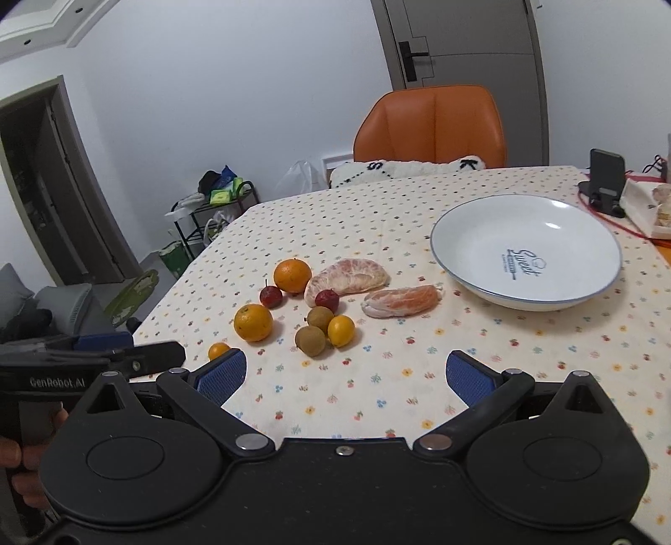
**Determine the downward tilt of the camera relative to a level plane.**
32 degrees

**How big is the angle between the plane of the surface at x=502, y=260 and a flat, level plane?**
1 degree

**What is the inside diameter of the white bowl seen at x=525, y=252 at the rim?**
19.3 centimetres

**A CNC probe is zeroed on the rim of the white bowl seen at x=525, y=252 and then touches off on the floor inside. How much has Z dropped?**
3.4 centimetres

